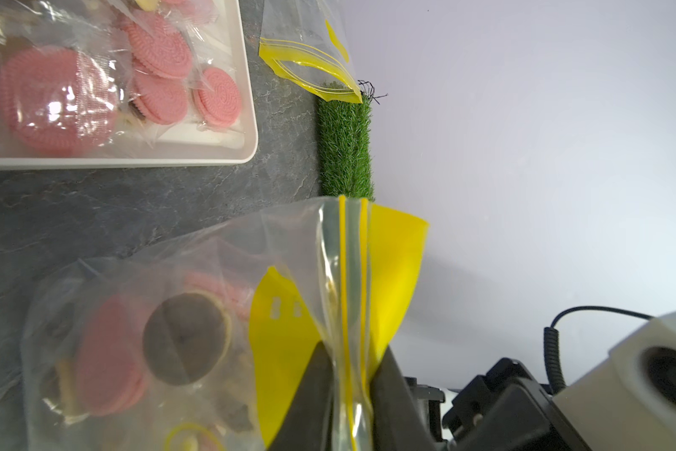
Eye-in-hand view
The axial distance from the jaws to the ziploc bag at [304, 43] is 32.2 cm.
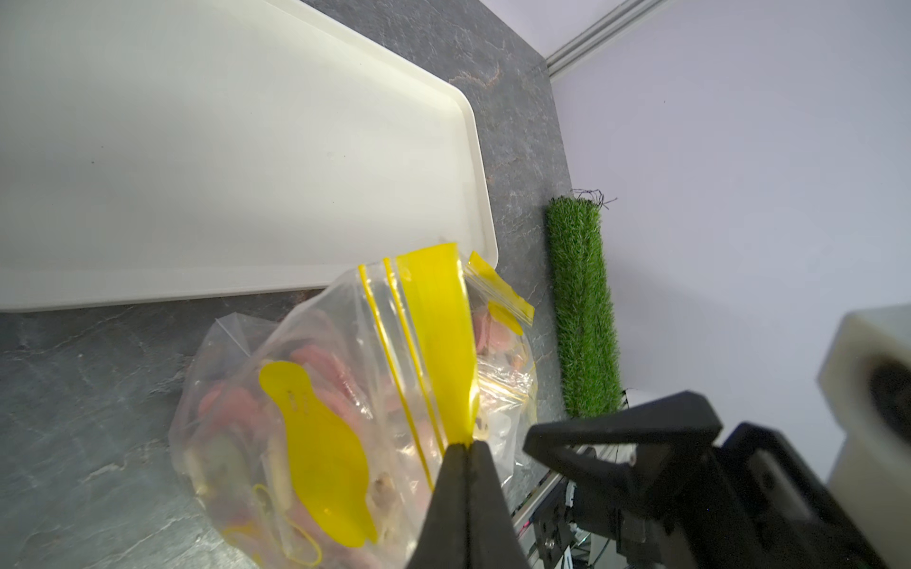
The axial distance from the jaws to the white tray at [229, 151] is 17.8 cm.
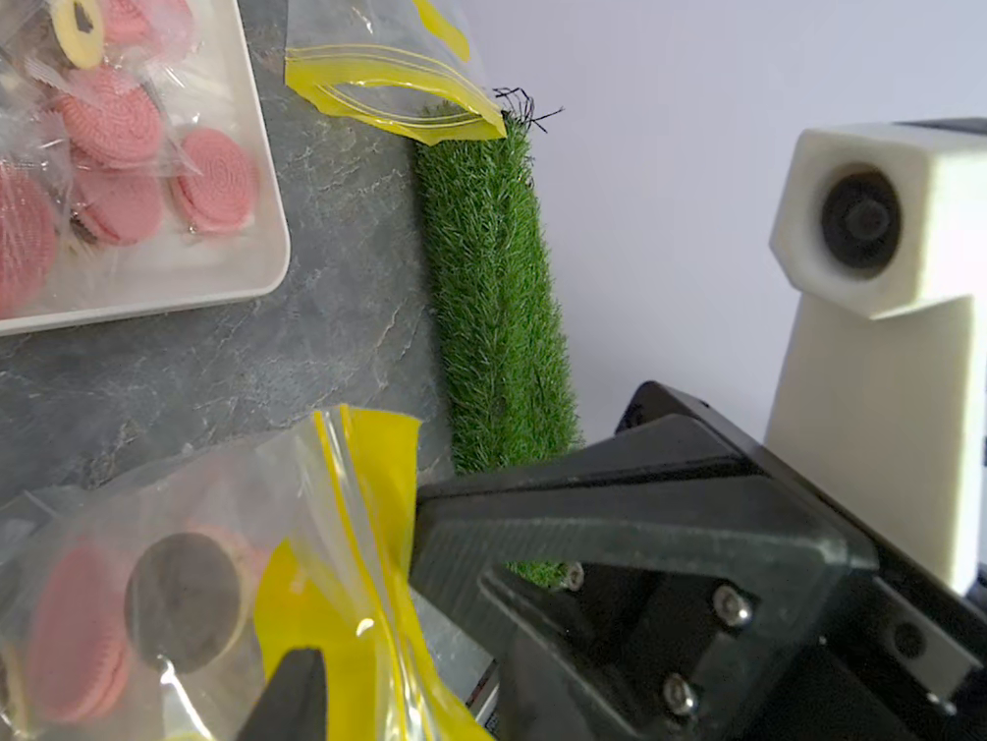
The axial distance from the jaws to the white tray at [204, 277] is 21.3 cm.
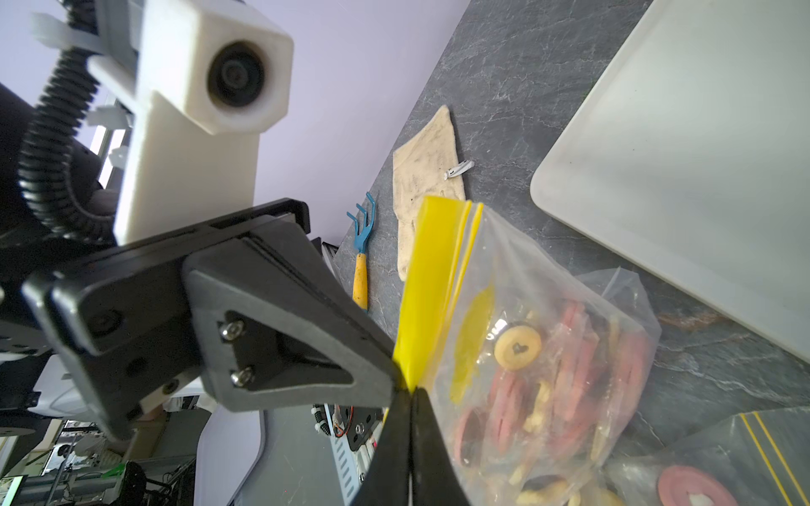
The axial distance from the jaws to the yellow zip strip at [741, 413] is 4.3 cm.
